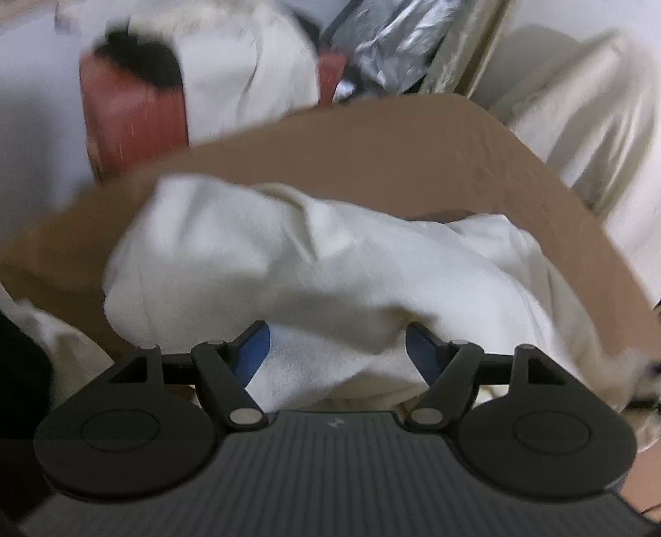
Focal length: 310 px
is the spot at (380, 117) more distant from the lens than the red stool at (132, 120)
Write 1 for yes and 0 for no.
1
Please report the distance between the lens and the spot at (180, 161). Answer in mm.
290
Camera-to-spot at (526, 361) range (mm)?
79
Say the depth of the spot at (471, 128). Answer in mm.
579
The spot at (380, 117) is how far from the red stool at (132, 120) (mm)?
373
Estimate the camera's range to the spot at (365, 65). Answer in mm.
711
